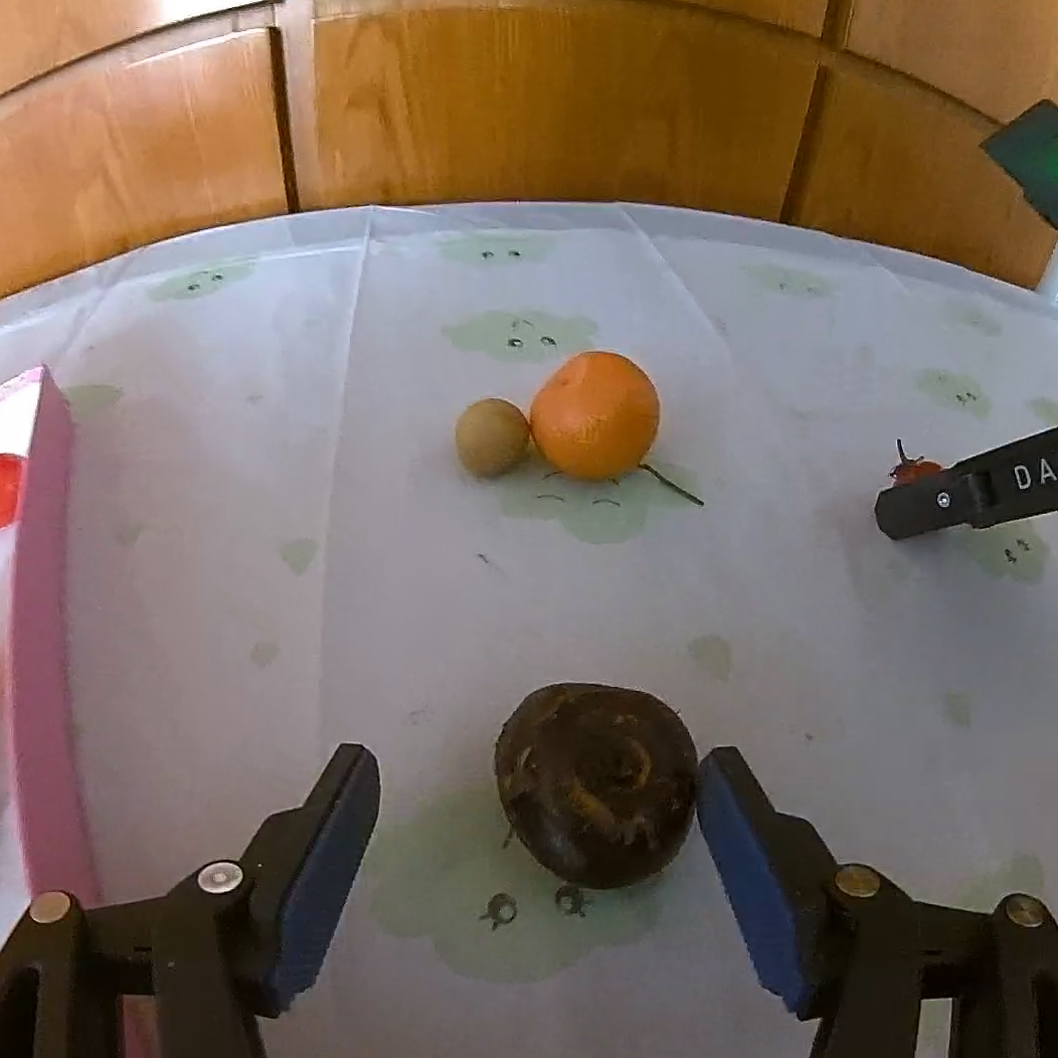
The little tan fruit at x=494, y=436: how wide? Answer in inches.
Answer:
0.9 inches wide.
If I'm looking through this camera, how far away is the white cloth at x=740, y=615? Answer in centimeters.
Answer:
Looks like 16.9 centimeters.
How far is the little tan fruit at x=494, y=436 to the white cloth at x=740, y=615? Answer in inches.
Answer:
Close to 3.6 inches.
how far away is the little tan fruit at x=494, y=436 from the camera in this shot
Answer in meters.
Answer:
I'd estimate 0.184 meters.
